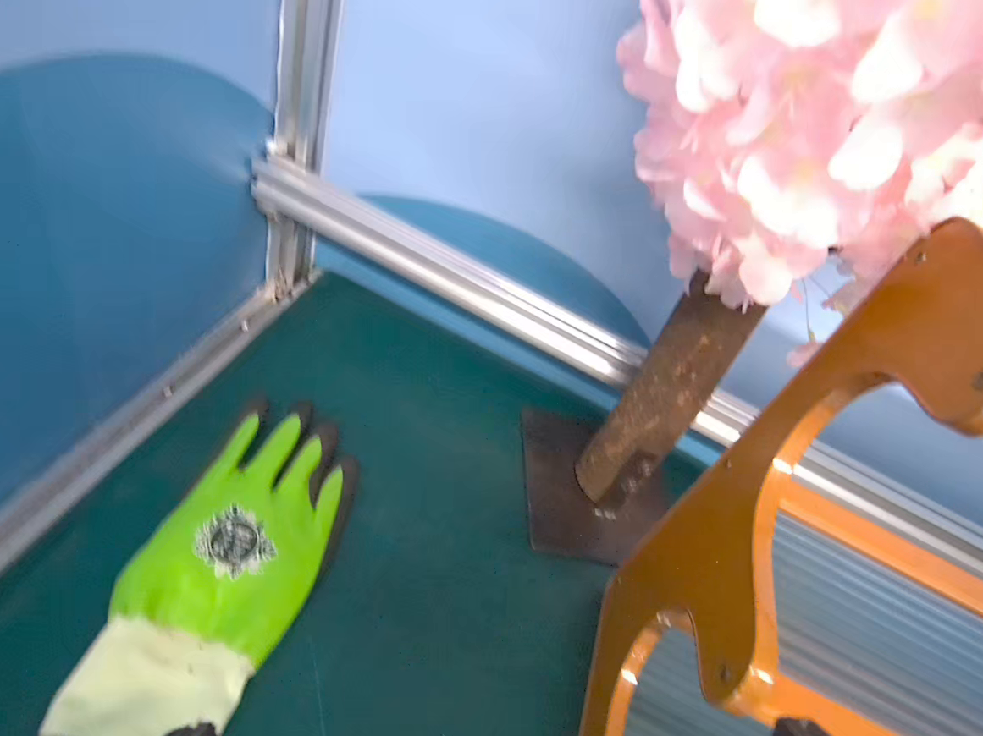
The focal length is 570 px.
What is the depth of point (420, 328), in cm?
51.4
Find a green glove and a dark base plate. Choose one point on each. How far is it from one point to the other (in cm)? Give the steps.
Green glove: at (212, 592), depth ≈ 30.8 cm
Dark base plate: at (578, 529), depth ≈ 43.0 cm
Offset across the image ≈ 21.5 cm
Depth offset = 43.0 - 30.8 = 12.2 cm
Total distance = √(offset across the image² + depth offset²) = √(21.5² + 12.2²) = 24.7 cm
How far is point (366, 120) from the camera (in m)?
0.46
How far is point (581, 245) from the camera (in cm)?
46.7
